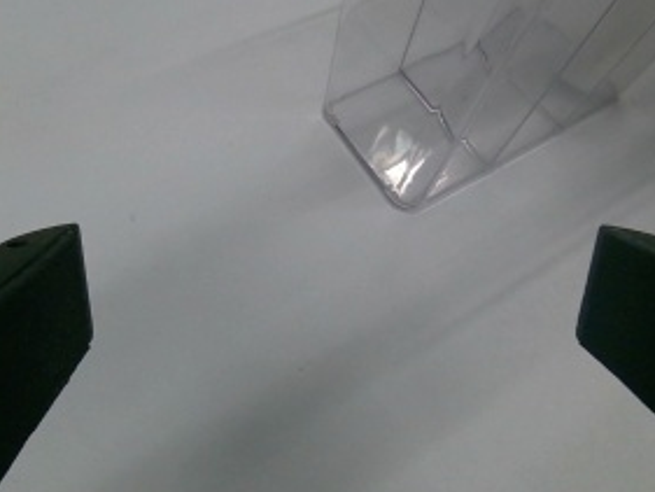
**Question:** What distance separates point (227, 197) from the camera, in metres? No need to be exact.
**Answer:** It's about 0.18 m away.

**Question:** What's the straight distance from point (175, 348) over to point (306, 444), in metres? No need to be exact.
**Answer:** Roughly 0.05 m.

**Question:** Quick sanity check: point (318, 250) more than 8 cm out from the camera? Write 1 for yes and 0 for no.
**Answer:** 1

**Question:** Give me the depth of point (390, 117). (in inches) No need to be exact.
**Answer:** Its depth is about 8 in.

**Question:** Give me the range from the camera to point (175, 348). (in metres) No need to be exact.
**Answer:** The depth is 0.16 m.

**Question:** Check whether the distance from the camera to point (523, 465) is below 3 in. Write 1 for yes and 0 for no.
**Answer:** 0

